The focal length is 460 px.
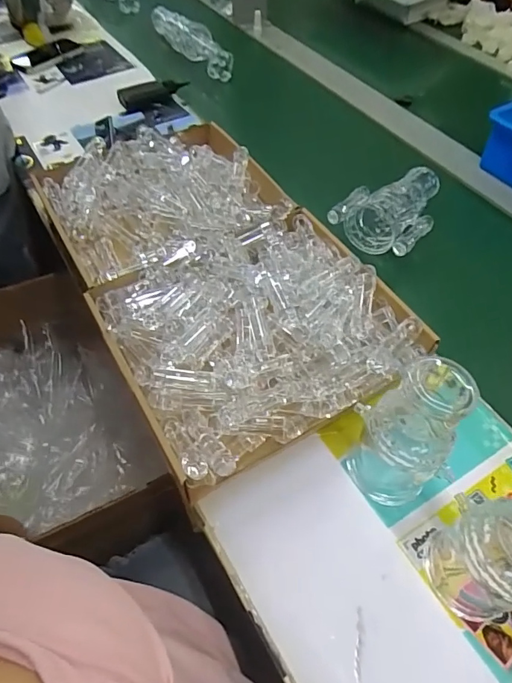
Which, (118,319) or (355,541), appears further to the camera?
(118,319)

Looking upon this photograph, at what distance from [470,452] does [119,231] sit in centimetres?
53.5

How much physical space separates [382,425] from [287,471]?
128 mm

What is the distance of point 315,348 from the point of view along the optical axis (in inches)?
20.68

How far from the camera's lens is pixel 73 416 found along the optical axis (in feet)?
2.537

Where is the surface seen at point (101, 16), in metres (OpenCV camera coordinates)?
(-0.427, -0.894, 1.279)

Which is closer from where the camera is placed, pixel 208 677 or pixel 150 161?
pixel 208 677

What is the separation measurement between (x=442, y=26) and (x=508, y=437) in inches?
47.65

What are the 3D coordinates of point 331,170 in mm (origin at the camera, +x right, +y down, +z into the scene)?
(194, -440, 1200)

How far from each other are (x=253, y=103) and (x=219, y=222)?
59.1 centimetres

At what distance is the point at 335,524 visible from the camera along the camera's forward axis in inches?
17.58

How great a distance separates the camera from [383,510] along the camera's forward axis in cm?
45.6

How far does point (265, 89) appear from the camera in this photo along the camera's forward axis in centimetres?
105.7

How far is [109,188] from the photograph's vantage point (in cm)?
68.8

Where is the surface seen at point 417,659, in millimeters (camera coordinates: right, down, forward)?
(134, 266, 385)

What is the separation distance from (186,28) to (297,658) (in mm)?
1165

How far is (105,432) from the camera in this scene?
767 millimetres

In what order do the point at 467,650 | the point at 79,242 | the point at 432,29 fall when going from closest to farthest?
the point at 467,650
the point at 79,242
the point at 432,29

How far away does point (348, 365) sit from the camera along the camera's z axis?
500 millimetres

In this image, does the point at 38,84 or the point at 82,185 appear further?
the point at 38,84

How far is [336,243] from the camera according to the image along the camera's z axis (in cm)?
60.7

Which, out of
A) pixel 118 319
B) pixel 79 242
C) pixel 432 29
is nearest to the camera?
pixel 118 319

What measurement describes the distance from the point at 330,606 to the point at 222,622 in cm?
17.4
